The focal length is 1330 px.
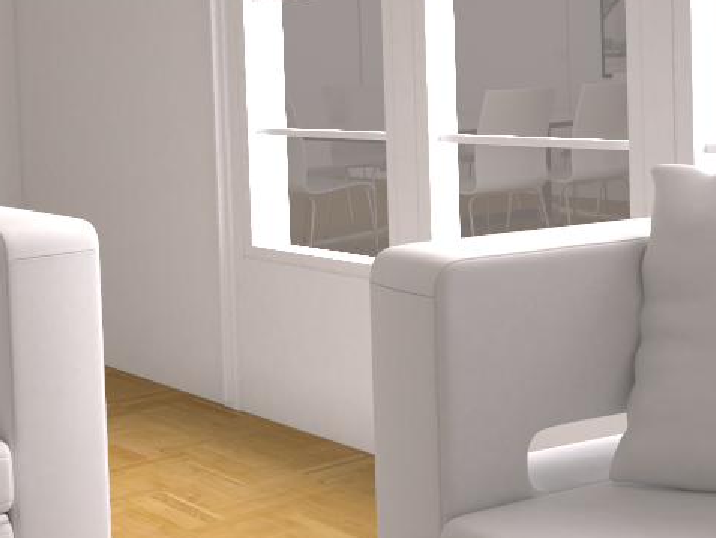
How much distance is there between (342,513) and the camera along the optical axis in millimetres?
3339

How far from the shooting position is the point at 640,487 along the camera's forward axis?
1.94m

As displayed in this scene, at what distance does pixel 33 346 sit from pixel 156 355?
97.7 inches

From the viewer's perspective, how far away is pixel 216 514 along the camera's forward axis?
333cm

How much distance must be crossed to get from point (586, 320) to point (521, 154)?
4.66ft

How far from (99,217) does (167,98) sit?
66 centimetres

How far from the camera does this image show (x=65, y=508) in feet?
7.36

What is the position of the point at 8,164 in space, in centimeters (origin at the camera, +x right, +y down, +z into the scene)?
(-141, -41, 526)

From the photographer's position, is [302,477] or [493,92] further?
[302,477]

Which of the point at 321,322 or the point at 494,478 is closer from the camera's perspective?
the point at 494,478

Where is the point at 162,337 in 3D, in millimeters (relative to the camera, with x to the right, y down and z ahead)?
(-674, 235, 4597)

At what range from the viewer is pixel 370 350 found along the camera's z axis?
12.3 ft

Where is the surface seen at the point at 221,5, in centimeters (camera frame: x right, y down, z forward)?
(-42, -82, 407)

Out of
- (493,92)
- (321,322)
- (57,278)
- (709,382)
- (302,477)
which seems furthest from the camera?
(321,322)

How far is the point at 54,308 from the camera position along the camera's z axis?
219cm

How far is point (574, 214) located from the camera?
3208 mm

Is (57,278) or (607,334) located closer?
(607,334)

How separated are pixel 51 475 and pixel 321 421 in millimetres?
1798

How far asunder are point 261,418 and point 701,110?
184 centimetres

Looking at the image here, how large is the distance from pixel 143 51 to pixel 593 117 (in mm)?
1902

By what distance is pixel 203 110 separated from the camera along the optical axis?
4.25 metres

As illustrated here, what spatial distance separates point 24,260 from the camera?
2143 mm

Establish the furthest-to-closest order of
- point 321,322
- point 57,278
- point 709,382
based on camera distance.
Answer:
1. point 321,322
2. point 57,278
3. point 709,382
